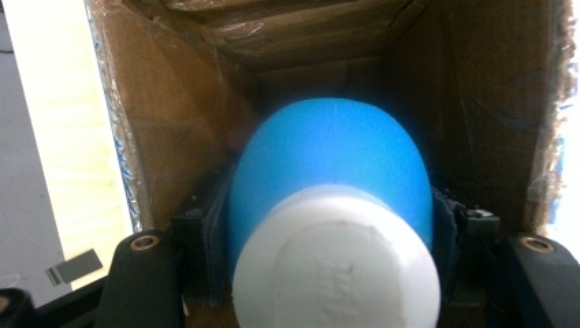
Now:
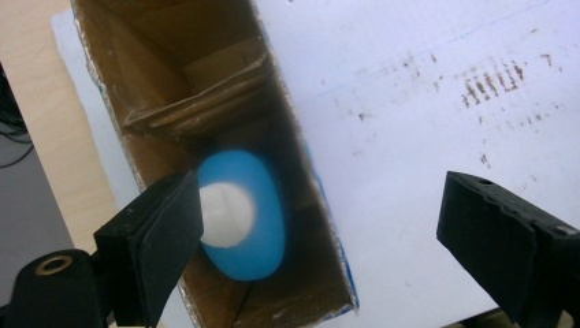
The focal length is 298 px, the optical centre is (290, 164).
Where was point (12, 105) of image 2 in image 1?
out of view
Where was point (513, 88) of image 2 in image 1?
out of view
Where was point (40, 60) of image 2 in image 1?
out of view
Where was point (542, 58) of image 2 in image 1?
out of view
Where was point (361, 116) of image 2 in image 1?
hidden
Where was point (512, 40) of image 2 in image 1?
out of view
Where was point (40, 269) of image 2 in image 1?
on the gripper
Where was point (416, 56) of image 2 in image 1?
out of view
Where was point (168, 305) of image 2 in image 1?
hidden
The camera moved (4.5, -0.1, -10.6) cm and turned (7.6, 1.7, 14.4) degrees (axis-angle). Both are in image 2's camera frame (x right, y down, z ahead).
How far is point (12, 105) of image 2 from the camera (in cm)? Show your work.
Same point in image 1: out of view, so can't triangulate
Depth by eye: about 104.0 cm
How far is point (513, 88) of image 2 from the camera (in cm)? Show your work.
Same point in image 1: out of view, so can't triangulate
Depth by eye: about 32.8 cm
